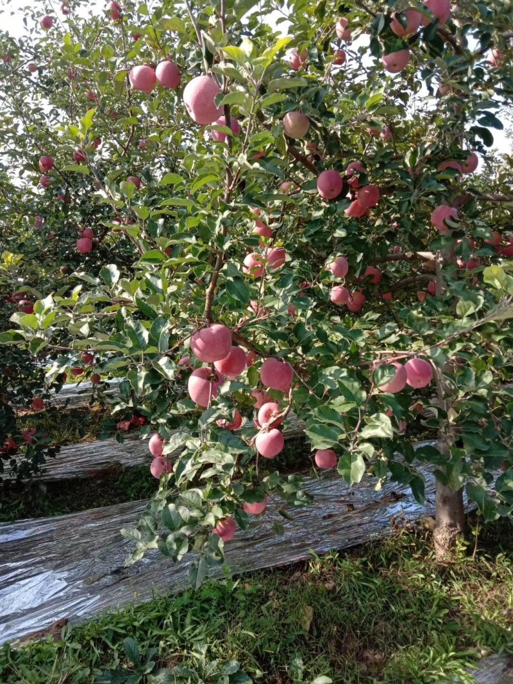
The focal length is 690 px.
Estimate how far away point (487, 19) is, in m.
1.389
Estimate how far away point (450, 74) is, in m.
1.409
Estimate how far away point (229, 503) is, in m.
1.312
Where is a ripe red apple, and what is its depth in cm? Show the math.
Pixel: (202, 100)
Opposite edges: (198, 75), (205, 124)
Size in pixels = √((205 − 198)² + (124 − 75)²) = 49 px
Real size ≈ 8.0 cm
Distance from the camera = focal length × real size / size in pixels = 690 × 8.0 / 49 = 112.7 cm
